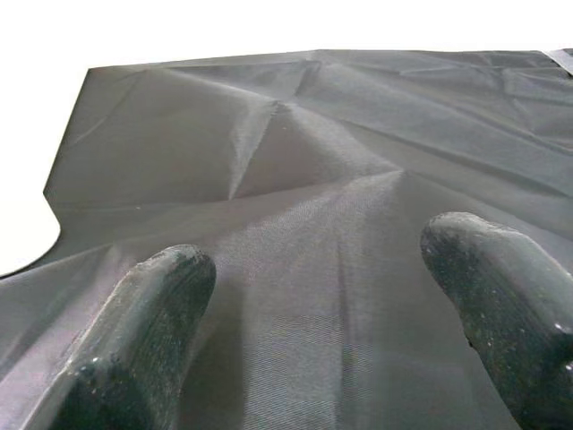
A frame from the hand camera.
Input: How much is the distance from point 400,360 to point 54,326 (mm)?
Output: 114mm.
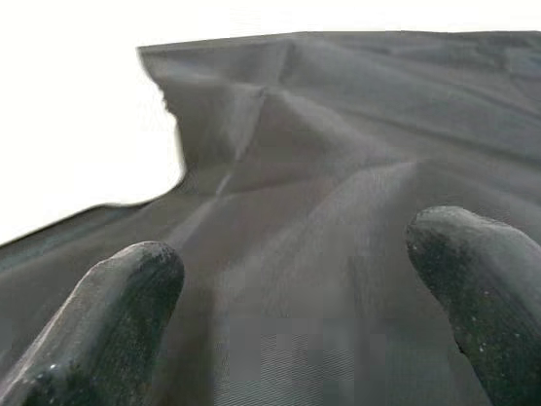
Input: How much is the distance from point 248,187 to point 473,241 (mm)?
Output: 148mm.
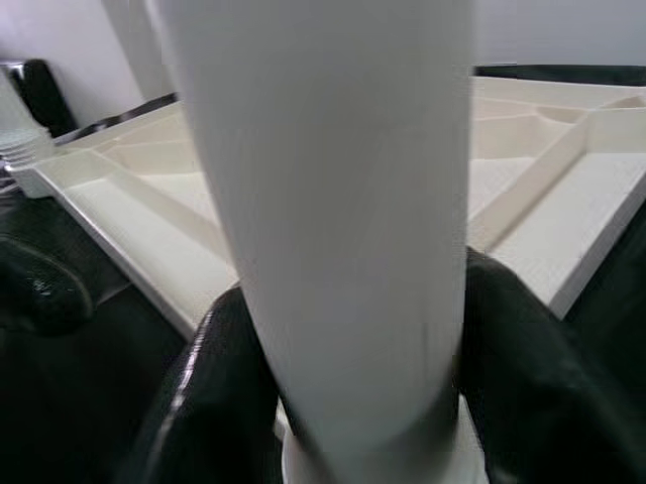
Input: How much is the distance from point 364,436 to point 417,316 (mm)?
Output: 24mm.
